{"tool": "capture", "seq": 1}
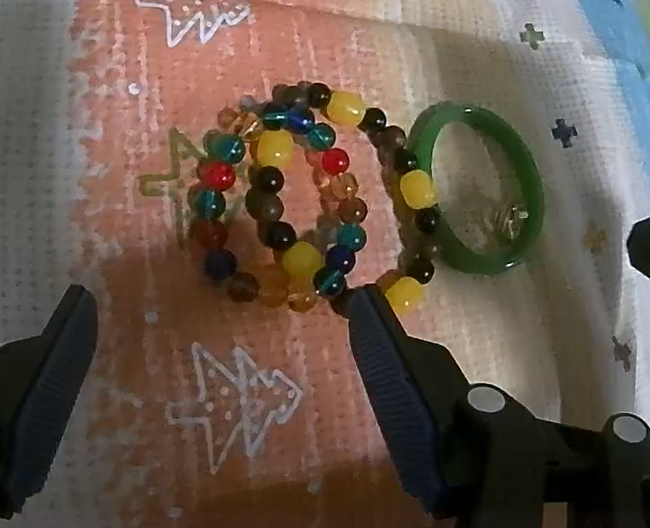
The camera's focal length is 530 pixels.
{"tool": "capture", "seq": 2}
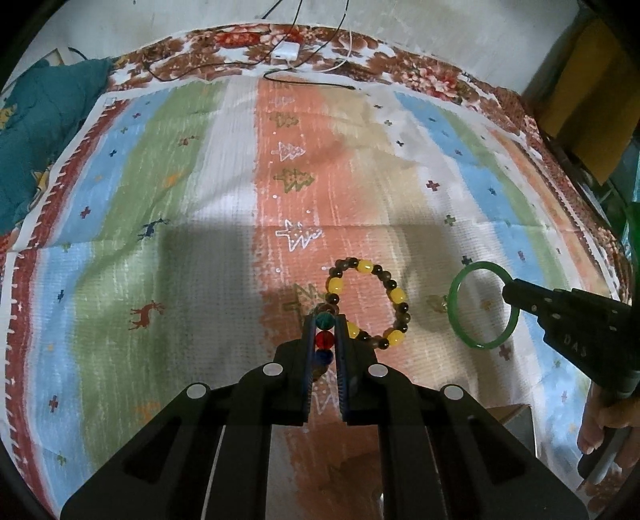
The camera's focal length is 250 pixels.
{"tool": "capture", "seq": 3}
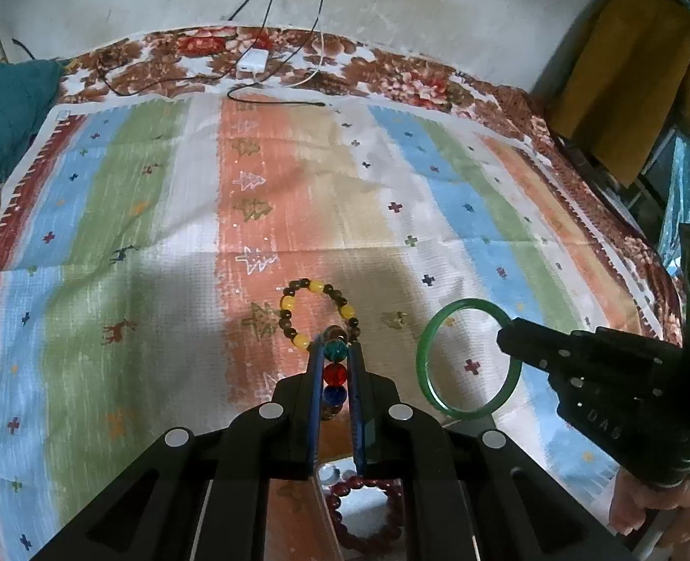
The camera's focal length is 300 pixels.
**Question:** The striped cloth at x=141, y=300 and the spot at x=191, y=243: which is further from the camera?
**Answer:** The spot at x=191, y=243.

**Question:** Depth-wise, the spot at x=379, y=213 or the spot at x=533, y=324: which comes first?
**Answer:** The spot at x=533, y=324.

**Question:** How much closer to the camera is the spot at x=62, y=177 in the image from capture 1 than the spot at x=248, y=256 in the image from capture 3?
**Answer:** 161 millimetres.

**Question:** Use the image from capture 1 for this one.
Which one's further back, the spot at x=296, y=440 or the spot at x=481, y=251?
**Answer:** The spot at x=481, y=251.

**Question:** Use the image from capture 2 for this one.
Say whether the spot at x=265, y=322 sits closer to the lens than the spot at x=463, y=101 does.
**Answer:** Yep.

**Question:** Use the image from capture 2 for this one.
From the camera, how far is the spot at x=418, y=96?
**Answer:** About 504 millimetres.

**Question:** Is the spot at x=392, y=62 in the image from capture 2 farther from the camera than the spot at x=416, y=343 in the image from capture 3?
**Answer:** Yep.

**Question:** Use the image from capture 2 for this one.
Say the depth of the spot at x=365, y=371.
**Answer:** About 75 millimetres.

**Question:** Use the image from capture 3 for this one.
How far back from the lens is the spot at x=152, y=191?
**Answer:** About 311 millimetres.

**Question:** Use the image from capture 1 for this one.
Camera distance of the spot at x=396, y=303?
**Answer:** About 181 millimetres.

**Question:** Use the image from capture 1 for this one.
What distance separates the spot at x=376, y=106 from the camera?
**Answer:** About 200 millimetres.

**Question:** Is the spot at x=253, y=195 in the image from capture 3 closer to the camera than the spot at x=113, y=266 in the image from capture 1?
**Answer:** Nope.

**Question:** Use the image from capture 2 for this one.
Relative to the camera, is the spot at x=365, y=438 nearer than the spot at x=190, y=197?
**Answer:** Yep.

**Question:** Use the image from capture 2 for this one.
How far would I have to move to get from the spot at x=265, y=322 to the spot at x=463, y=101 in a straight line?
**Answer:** About 890 millimetres.

